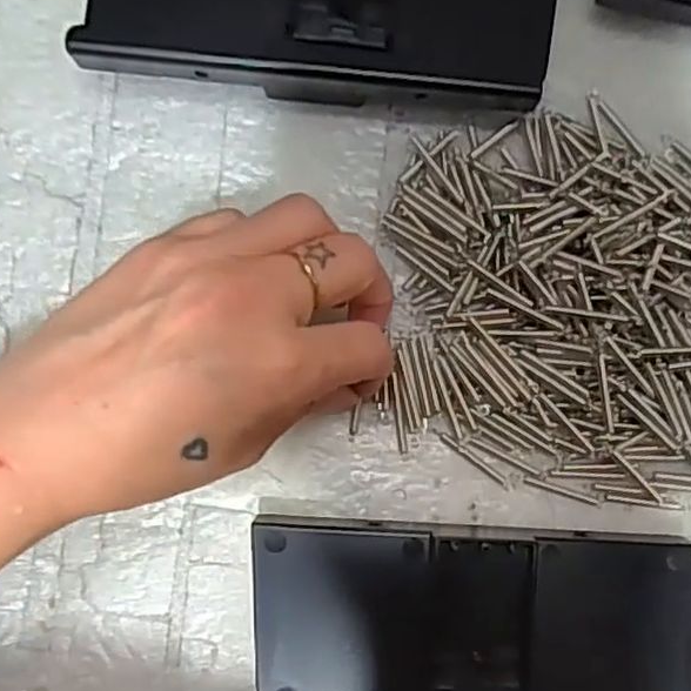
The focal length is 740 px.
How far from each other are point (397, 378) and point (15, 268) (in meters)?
0.147

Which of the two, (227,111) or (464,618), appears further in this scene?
(227,111)

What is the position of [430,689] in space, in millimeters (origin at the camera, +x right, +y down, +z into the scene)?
(31, 126, 252)

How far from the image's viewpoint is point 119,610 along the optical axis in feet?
0.891

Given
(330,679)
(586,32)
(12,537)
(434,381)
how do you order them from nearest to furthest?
1. (12,537)
2. (330,679)
3. (434,381)
4. (586,32)

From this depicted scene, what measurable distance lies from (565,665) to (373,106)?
230 millimetres

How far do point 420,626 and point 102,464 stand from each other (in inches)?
4.93

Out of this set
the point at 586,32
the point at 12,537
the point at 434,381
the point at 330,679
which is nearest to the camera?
the point at 12,537

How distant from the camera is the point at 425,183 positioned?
30.4 cm

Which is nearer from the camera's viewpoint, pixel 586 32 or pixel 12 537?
pixel 12 537

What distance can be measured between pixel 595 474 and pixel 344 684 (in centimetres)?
12.6

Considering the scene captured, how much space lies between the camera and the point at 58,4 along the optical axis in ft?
1.066

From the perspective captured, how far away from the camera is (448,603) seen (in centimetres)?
26.0

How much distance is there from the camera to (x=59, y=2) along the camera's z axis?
0.325 metres

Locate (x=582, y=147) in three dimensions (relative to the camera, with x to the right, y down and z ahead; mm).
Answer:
(95, -76, 305)

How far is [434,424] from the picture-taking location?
28.6 cm

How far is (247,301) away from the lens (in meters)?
0.222

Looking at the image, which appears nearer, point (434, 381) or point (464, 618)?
point (464, 618)

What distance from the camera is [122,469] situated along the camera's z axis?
214 mm

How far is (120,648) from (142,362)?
12.2cm

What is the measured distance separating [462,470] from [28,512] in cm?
15.4

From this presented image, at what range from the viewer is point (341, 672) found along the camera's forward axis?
253 mm

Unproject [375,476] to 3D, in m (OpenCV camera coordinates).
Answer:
(0.012, 0.052, 0.284)
